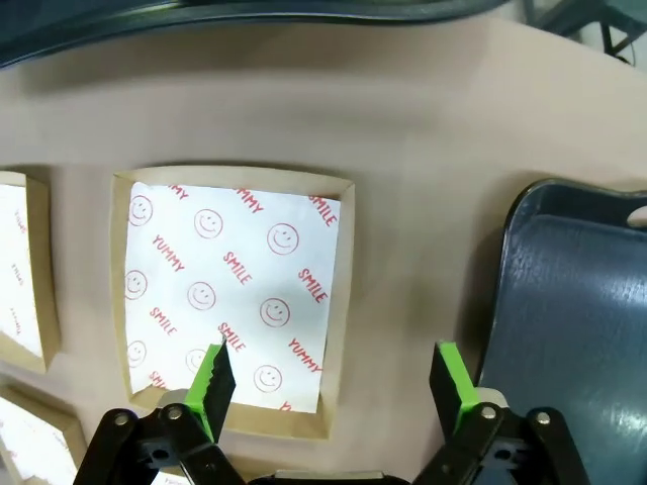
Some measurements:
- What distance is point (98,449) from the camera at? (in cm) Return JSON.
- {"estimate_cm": 7.6}
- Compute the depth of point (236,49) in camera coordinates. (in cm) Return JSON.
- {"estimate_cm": 18.8}
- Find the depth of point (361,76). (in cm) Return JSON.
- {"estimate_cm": 18.7}
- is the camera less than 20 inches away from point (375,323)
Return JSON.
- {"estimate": true}
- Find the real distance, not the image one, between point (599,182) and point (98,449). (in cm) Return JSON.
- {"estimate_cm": 27.8}
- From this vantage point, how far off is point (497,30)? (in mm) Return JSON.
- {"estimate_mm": 175}
